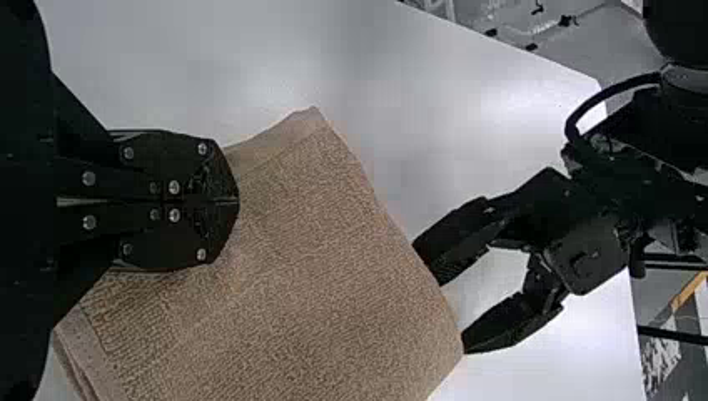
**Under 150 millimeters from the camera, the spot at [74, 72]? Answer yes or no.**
No

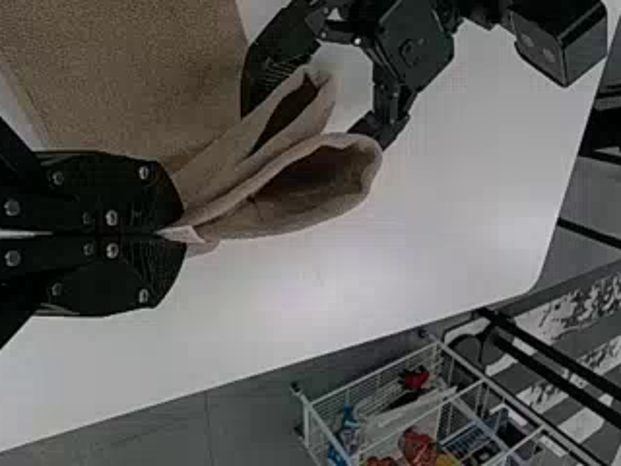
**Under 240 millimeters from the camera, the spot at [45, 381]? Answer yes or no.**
No

